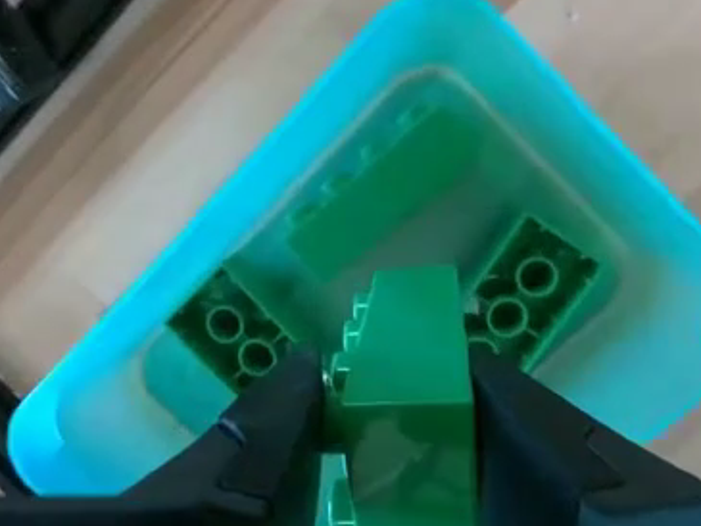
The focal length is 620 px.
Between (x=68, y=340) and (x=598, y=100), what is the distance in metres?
0.219

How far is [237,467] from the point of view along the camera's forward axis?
0.208ft

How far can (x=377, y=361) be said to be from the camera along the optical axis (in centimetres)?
9.8

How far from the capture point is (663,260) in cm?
20.9

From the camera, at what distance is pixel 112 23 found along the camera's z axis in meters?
0.220

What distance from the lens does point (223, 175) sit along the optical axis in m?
0.230

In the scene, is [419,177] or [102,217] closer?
[419,177]

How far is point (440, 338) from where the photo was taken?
0.102m

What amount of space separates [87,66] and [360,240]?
12.2cm

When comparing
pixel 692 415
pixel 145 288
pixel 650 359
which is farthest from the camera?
pixel 692 415

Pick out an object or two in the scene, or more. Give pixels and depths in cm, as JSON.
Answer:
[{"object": "green block", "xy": [400, 350], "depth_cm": 10.0}]

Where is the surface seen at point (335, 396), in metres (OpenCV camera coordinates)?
(-0.002, 0.020, 0.092)

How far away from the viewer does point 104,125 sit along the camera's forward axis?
230 millimetres

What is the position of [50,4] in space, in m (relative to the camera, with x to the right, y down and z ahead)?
(-0.101, -0.087, 0.206)

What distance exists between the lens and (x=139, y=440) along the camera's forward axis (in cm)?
23.8

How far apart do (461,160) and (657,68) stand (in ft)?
0.254

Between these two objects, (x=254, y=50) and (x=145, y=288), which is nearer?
(x=145, y=288)

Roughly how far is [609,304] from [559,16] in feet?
0.332
